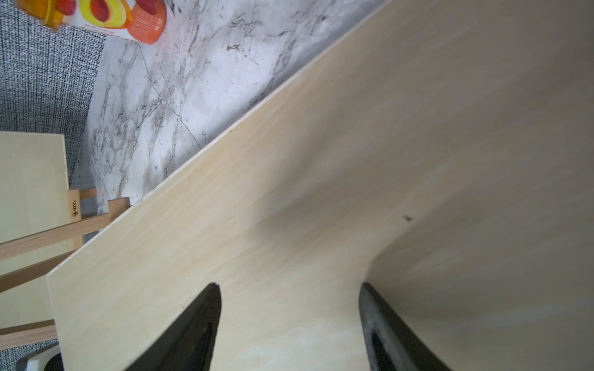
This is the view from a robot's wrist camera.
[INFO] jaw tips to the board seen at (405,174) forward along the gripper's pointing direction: 2 centimeters
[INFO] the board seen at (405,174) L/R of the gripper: Right
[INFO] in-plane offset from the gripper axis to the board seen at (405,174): 5 centimeters to the right / 5 centimeters up
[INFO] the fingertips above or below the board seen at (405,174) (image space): Below
